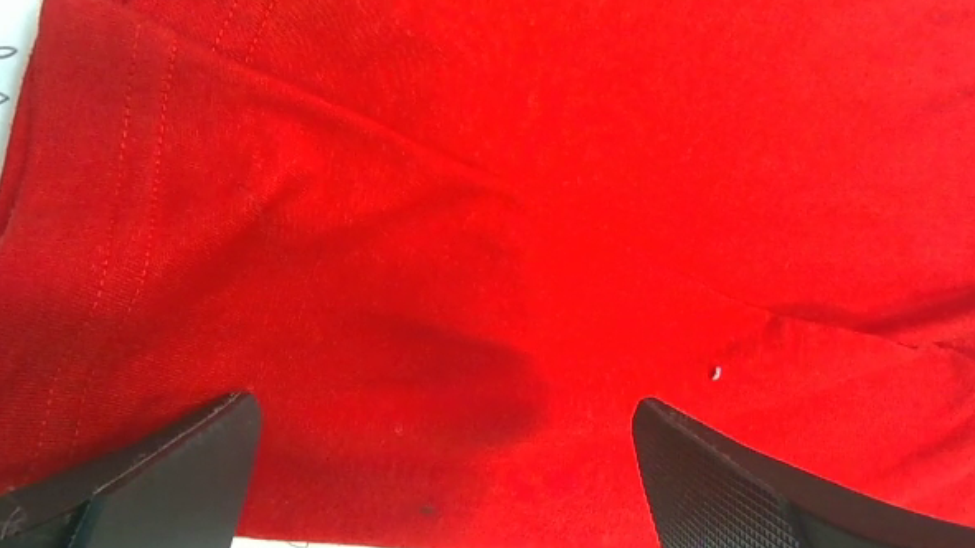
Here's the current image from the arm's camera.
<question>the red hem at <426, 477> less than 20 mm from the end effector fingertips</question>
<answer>No</answer>
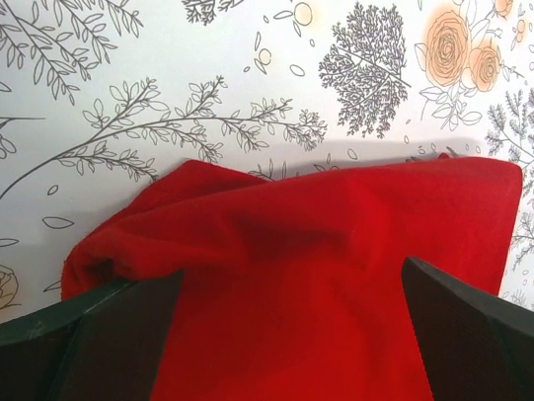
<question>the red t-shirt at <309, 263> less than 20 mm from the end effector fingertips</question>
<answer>No</answer>
